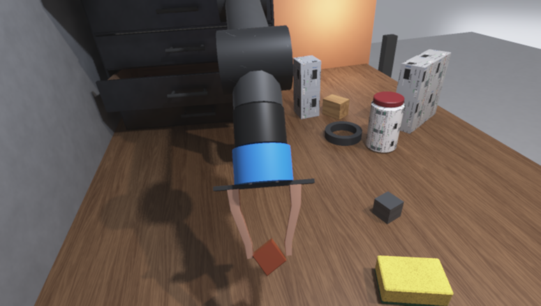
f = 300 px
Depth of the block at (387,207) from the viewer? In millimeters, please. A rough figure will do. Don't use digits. Five hundred ninety millimetres.
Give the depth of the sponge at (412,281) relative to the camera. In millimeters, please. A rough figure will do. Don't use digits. Four hundred fifty-eight millimetres.
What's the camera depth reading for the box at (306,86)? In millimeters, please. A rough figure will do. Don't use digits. Nine hundred fifty-six millimetres.
